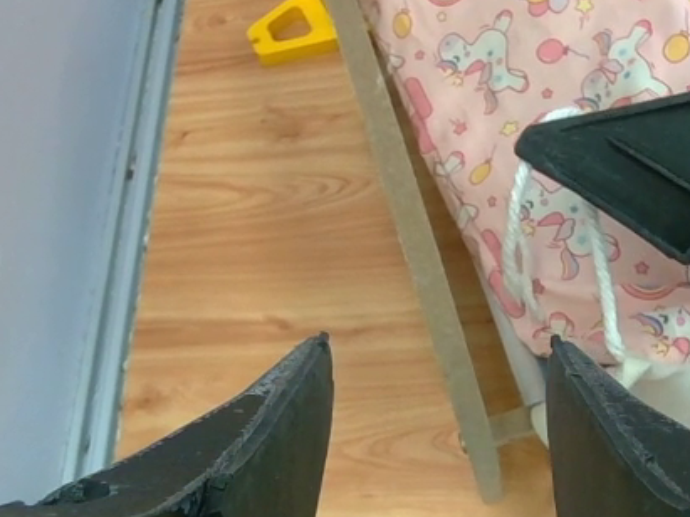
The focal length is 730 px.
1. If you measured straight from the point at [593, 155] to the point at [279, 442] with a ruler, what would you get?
0.205 metres
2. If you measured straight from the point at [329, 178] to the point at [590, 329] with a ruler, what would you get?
0.291 metres
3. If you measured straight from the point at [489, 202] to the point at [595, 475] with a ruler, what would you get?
0.305 metres
